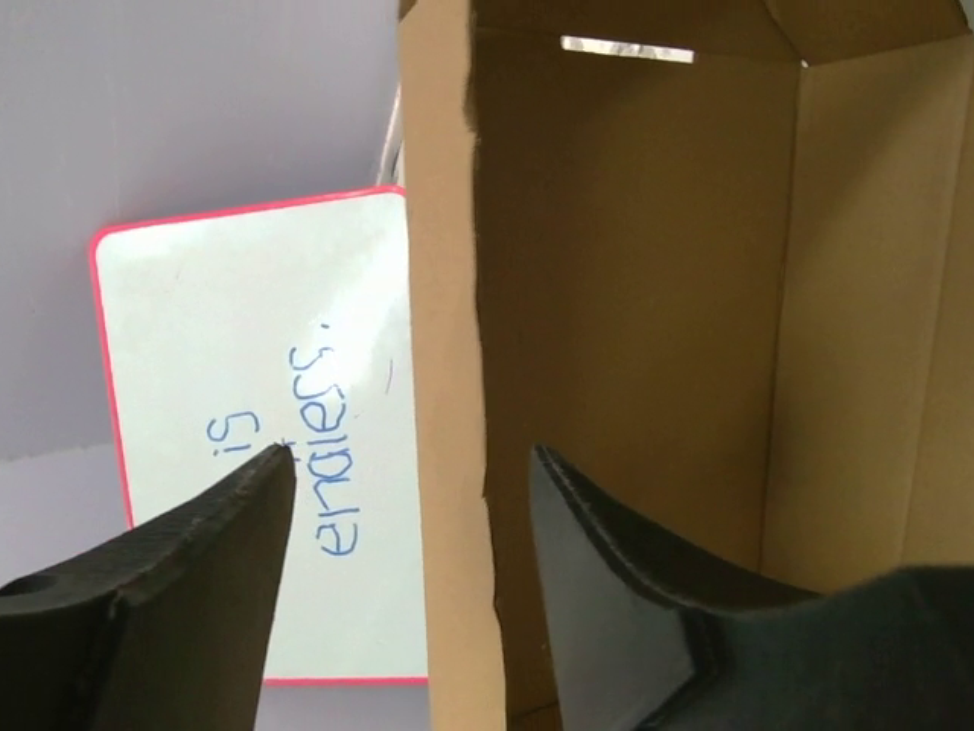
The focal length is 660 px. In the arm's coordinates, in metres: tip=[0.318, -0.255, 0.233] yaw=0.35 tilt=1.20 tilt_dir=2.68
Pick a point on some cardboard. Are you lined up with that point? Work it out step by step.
Cardboard: pixel (761, 227)
Where the gripper would land if it went straight down: (898, 386)
Offset right in the image ≈ -0.051 m
Offset up in the image ≈ 0.063 m
Image right, in the arm's axes = (cos(yaw), sin(yaw)) = (cos(0.35), sin(0.35)) = (0.939, 0.343)
Image up, in the arm's axes = (-sin(yaw), cos(yaw)) = (-0.343, 0.939)
Move = offset right × image right + offset up × image up = -0.051 × (0.939, 0.343) + 0.063 × (-0.343, 0.939) = (-0.069, 0.042) m
Goal = tip + move = (0.318, -0.255) + (-0.069, 0.042) = (0.249, -0.213) m
Distance to move = √((-0.069)² + 0.042²) = 0.081 m
Lined up (within 0.02 m)? 0.081 ≥ 0.02, so no
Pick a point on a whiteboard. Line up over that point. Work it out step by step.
Whiteboard: pixel (254, 296)
Where the gripper would land if it went straight down: (898, 386)
Offset right in the image ≈ -0.435 m
Offset up in the image ≈ 0.030 m
Image right, in the arm's axes = (cos(yaw), sin(yaw)) = (cos(0.35), sin(0.35)) = (0.939, 0.343)
Image up, in the arm's axes = (-sin(yaw), cos(yaw)) = (-0.343, 0.939)
Move = offset right × image right + offset up × image up = -0.435 × (0.939, 0.343) + 0.030 × (-0.343, 0.939) = (-0.419, -0.121) m
Goal = tip + move = (0.318, -0.255) + (-0.419, -0.121) = (-0.101, -0.376) m
Distance to move = √((-0.419)² + (-0.121)²) = 0.436 m
Lined up before moving (within 0.02 m)? 0.436 ≥ 0.02, so no
